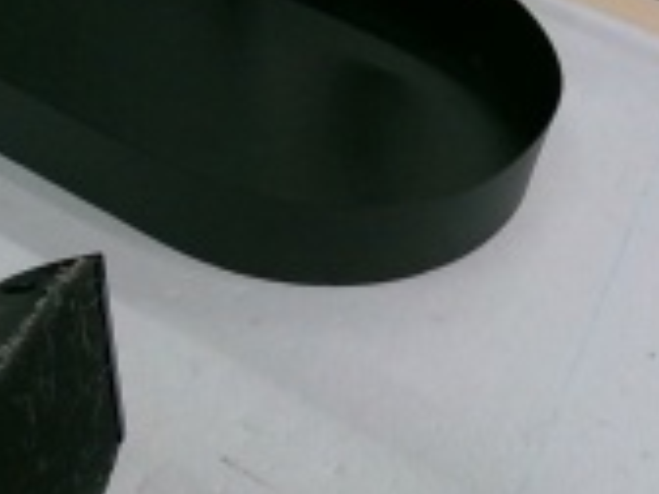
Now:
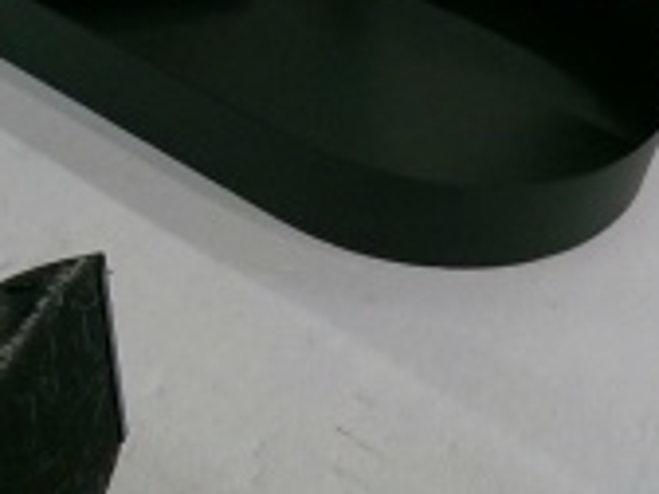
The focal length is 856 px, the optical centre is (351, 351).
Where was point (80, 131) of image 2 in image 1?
out of view
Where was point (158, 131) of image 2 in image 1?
[32, 154]
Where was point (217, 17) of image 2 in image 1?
[96, 29]
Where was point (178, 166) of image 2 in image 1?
[55, 190]
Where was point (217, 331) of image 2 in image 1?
hidden
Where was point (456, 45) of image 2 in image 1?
[342, 52]
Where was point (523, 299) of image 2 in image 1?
[409, 314]
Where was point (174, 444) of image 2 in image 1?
hidden
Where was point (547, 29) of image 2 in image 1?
[432, 34]
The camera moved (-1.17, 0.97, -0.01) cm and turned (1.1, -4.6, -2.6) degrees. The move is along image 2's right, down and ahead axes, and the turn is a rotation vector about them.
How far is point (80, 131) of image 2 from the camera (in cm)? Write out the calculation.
Same point in image 1: out of view, so can't triangulate
Depth by eye ~ 25.5 cm
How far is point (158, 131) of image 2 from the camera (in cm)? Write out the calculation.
Same point in image 1: (32, 154)
Lens distortion: small
Corrected for the turn = (32, 154) rotated by (-1.1, 4.6, 2.6) degrees = (118, 164)
Shift in x = 118 - 158 = -40 px
Pixels from centre = 118 - 351 = -233 px
Depth = (focal length * move right - pixels from centre * move ahead) / shift = (856 * (-1.17) - (-233) * (-0.01)) / (-40) = (-1001.52 - 2.33) / (-40) = -1003.85 / (-40) = 25.1 cm
